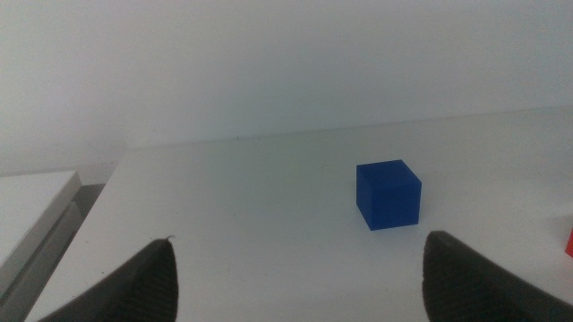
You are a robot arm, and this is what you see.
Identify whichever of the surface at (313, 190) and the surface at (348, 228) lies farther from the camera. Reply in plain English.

The surface at (313, 190).

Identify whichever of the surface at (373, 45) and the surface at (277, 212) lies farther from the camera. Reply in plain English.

The surface at (373, 45).

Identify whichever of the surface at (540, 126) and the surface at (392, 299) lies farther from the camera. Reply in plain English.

The surface at (540, 126).

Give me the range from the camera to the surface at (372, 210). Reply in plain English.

The surface at (372, 210) sits about 0.398 metres away.

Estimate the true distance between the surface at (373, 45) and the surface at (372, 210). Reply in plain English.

I get 0.290 metres.

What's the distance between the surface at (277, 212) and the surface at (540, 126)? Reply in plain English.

Somewhere around 0.415 metres.

